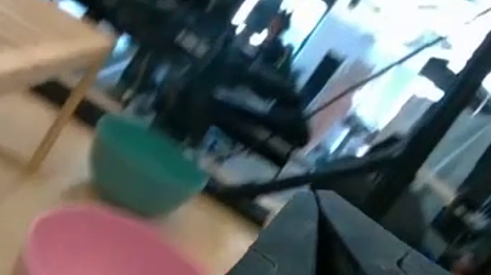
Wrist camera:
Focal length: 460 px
The answer for where the teal bowl at (x=147, y=180) is vertically in the image relative to the pink plastic bowl at (x=96, y=260) is up.
Horizontal centring requires the teal bowl at (x=147, y=180) to move toward the right.
Side of the pink plastic bowl at (x=96, y=260) the gripper is on (as seen in the image): right
